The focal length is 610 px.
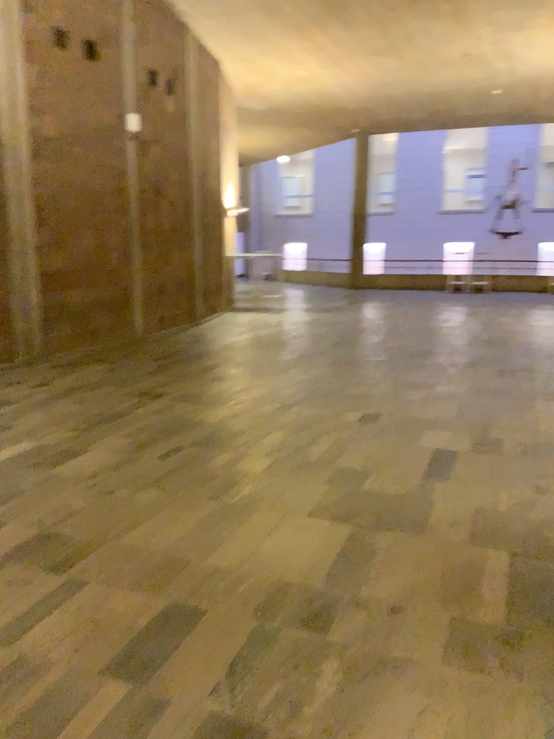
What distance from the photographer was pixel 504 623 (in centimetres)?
223

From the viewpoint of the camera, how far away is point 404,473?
3.70 m

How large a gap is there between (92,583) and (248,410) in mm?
2579

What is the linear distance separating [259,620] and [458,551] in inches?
40.1

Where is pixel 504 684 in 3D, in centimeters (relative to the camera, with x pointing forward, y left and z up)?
(193, -72, -102)

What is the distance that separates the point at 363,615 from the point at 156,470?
1782mm

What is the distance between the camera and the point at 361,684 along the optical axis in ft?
6.31

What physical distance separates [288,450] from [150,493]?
107cm

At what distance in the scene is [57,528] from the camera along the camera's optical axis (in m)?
2.94

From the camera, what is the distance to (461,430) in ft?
14.8

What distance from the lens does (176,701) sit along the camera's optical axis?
1854mm

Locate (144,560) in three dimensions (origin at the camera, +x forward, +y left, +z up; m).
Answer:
(2.65, 0.57, -0.86)

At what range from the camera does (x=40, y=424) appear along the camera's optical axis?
15.0 feet

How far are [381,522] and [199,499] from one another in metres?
0.97

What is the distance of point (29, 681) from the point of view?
6.37 feet

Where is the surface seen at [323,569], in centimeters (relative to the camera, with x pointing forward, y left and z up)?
(261, -20, -88)

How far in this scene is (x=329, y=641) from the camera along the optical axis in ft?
7.00

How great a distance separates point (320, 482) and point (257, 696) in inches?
68.2
